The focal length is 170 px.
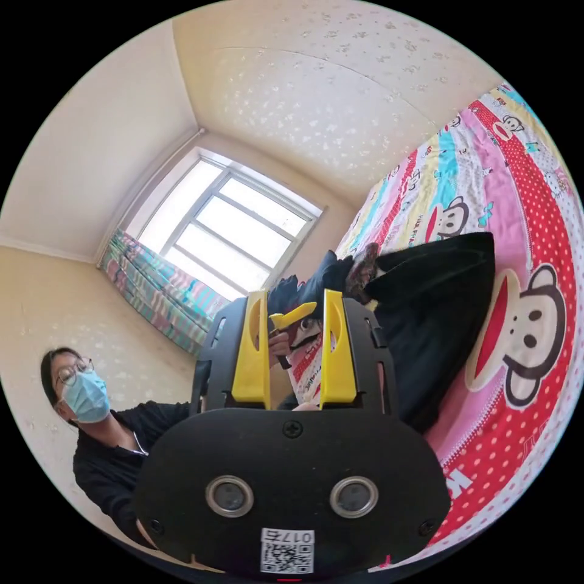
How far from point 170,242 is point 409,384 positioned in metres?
2.31

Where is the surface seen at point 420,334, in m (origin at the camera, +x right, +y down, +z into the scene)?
(0.239, 0.067, 0.261)

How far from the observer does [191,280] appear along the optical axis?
1459 mm

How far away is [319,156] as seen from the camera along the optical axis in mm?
1304

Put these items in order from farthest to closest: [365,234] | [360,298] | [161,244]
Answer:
1. [161,244]
2. [365,234]
3. [360,298]

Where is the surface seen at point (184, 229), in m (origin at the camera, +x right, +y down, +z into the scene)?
(-1.276, -0.812, 1.689)

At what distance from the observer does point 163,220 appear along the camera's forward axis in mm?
1645

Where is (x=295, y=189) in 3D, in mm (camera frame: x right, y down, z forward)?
(42, -1196, 1660)

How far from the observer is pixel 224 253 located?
5.814 ft

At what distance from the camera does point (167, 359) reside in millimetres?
1203

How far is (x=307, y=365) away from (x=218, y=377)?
617 mm

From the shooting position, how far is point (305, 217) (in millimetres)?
1878

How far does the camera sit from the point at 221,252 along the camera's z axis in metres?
1.77

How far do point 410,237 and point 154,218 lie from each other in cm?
258.1

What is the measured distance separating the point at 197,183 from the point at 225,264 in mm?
1200

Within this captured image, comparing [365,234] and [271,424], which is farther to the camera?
[365,234]

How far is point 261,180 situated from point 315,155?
0.72 meters

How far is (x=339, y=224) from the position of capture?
1.71m

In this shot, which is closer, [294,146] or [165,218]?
[294,146]

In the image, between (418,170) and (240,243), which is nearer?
(418,170)

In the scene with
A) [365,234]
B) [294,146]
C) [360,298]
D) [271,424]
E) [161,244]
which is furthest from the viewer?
[161,244]

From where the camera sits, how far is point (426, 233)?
1.291 feet

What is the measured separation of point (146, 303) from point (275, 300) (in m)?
1.56
